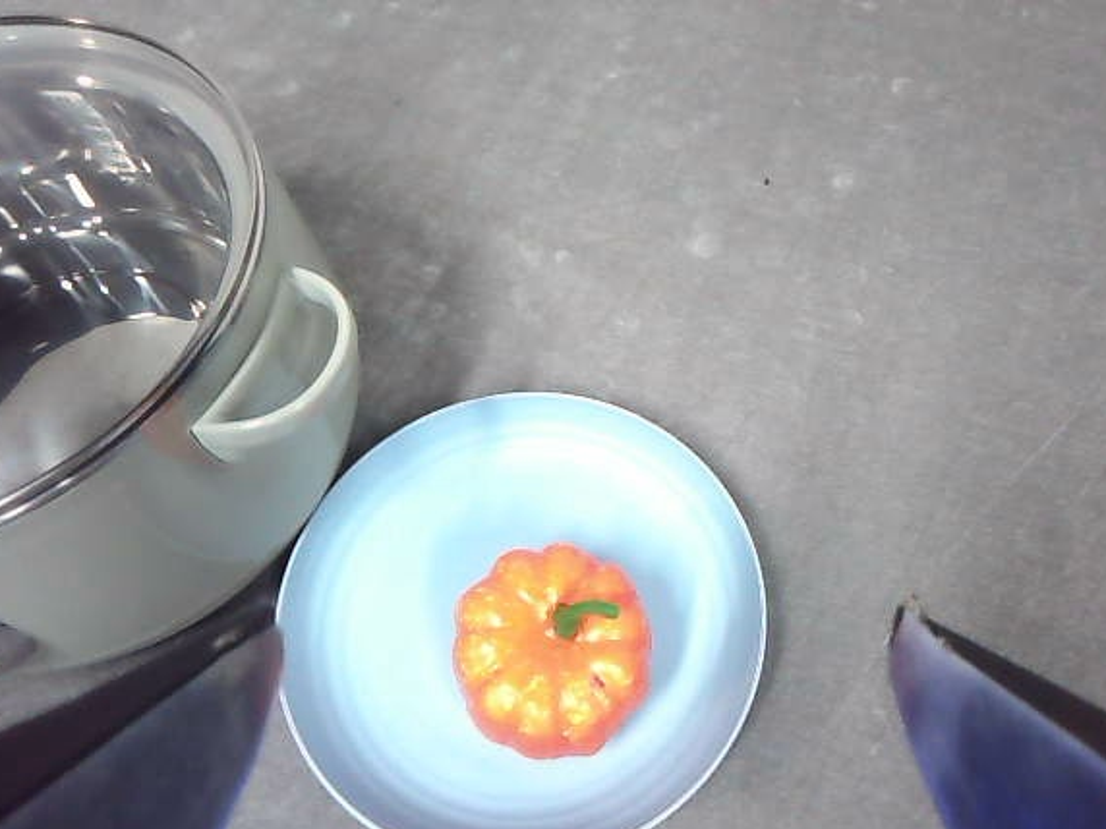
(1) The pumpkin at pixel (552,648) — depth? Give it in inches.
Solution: 12.4 in
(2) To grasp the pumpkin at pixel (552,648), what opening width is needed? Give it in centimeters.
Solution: 7.2 cm
